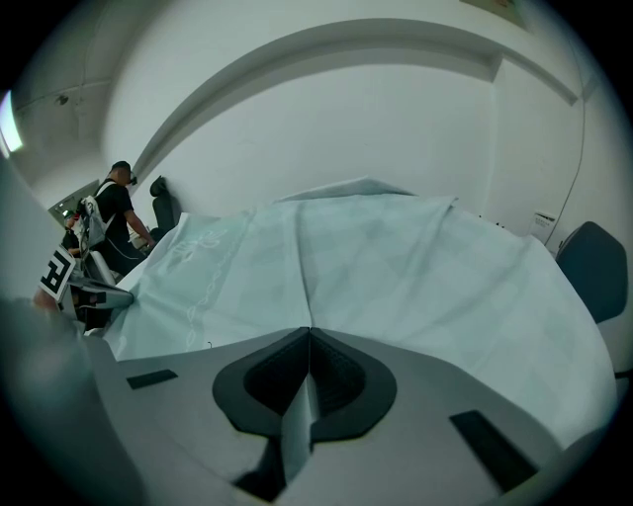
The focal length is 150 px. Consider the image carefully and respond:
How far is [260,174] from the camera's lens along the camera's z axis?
0.80 m

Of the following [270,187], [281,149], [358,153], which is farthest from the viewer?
[270,187]

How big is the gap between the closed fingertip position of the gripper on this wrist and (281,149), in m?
0.86

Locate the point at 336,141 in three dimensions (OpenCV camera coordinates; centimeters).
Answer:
(9.8, -53.7, 61.3)

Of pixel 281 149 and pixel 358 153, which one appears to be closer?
pixel 358 153

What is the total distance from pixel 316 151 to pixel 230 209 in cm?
74.4

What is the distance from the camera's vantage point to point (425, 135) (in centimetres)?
47.9

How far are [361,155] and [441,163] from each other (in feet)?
1.29

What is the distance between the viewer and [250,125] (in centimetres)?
63.7

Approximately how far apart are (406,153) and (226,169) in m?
1.05

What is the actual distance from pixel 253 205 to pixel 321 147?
1.866 feet

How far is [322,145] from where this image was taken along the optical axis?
25.13 inches

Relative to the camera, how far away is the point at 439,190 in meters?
0.59

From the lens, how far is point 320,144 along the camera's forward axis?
2.094 feet

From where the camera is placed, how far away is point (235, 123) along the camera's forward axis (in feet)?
2.10

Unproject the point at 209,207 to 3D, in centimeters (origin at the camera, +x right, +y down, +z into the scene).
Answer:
(-87.6, -38.7, 104.5)

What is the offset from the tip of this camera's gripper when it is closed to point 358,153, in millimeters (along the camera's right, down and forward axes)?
(208, -531, 513)

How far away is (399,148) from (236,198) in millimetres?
1015

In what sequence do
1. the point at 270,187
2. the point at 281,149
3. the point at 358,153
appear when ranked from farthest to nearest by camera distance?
the point at 270,187 → the point at 281,149 → the point at 358,153

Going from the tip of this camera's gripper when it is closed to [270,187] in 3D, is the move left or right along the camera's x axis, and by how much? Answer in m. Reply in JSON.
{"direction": "left", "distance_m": 0.267}

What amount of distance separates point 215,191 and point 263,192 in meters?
0.44

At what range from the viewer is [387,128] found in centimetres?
51.8

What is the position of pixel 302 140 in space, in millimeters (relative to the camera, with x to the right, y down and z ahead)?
(-70, -570, 645)

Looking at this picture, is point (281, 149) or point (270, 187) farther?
point (270, 187)

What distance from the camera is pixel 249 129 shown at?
0.66m
